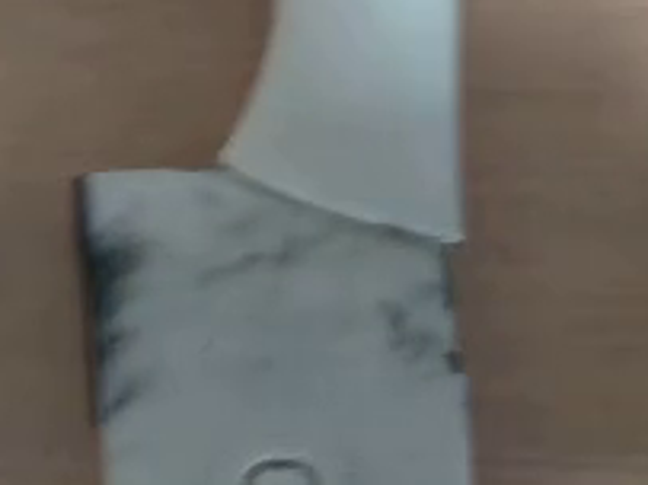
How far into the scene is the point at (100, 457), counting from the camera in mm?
approx. 158 millimetres

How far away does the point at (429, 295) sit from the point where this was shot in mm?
approx. 148 millimetres

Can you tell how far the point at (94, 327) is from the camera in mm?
approx. 148 millimetres

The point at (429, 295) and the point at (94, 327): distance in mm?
approx. 48 millimetres

